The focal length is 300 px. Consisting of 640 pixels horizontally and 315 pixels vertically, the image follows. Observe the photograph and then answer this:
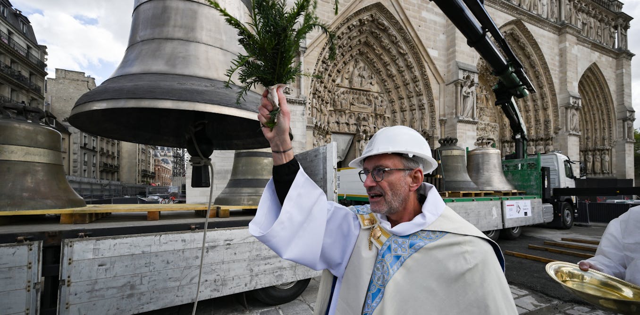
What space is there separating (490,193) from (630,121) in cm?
2249

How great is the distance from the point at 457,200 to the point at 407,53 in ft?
28.7

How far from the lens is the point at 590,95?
21.6 metres

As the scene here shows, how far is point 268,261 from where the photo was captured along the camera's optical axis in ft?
10.2

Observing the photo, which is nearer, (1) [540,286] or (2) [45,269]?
(2) [45,269]

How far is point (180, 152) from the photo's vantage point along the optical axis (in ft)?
108

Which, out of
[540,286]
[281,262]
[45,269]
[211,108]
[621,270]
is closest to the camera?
[211,108]

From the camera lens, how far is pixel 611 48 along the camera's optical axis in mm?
20922

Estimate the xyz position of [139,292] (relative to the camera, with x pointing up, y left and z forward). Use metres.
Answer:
(-1.13, 1.51, 2.49)

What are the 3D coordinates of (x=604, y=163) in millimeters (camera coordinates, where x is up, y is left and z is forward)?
(-426, -20586, 21547)

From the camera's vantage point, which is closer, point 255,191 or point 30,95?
point 255,191

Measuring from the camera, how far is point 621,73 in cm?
2144

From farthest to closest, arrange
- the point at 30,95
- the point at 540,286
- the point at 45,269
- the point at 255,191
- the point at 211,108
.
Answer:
the point at 30,95
the point at 540,286
the point at 255,191
the point at 45,269
the point at 211,108

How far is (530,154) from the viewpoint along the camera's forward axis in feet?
35.1

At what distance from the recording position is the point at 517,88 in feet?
29.0

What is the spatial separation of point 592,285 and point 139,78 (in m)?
2.83

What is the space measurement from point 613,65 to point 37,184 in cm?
3076

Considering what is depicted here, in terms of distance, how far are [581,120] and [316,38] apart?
2277 centimetres

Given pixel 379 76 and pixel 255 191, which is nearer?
pixel 255 191

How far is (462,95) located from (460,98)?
0.61 ft

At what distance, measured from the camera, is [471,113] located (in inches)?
527

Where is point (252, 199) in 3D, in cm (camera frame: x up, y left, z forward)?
(-52, 84, 374)

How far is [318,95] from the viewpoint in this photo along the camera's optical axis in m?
11.9
